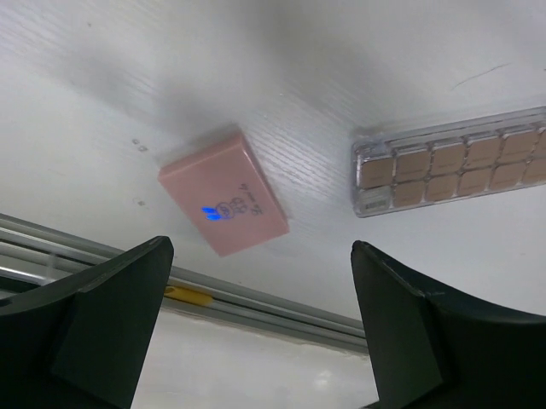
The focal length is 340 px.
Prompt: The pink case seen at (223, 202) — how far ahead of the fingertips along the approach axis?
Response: 46 mm

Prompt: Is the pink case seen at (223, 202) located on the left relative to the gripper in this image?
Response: Yes

